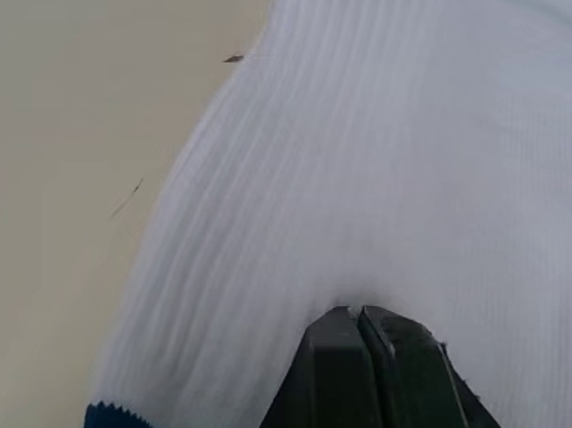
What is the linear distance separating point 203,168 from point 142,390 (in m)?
0.042

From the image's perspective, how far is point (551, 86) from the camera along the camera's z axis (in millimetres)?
132

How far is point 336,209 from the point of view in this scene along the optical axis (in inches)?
4.11

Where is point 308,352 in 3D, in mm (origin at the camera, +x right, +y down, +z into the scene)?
(3, 17, 71)

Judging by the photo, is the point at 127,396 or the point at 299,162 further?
the point at 299,162

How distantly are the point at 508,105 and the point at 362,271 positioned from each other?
5.4 cm

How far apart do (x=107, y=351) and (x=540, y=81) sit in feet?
0.345

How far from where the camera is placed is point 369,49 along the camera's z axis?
130 mm

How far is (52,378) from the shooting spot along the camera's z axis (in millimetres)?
96

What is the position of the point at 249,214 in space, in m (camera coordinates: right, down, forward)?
(-0.006, 0.000, 0.101)

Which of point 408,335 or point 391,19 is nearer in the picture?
point 408,335

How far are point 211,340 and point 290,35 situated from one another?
0.240ft

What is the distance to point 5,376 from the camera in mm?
101

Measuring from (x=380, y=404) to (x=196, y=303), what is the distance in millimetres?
36

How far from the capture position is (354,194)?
10.7 centimetres

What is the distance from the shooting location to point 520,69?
0.133 meters

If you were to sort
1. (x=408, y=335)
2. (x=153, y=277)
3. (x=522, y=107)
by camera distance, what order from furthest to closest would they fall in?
1. (x=522, y=107)
2. (x=153, y=277)
3. (x=408, y=335)

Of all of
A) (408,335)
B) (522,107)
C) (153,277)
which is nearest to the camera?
(408,335)

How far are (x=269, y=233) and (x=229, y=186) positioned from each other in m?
0.012

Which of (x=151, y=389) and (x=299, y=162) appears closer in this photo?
(x=151, y=389)

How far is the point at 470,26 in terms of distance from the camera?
0.137 meters

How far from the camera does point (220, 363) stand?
0.277ft

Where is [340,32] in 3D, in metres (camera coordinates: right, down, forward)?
(0.012, -0.038, 0.132)
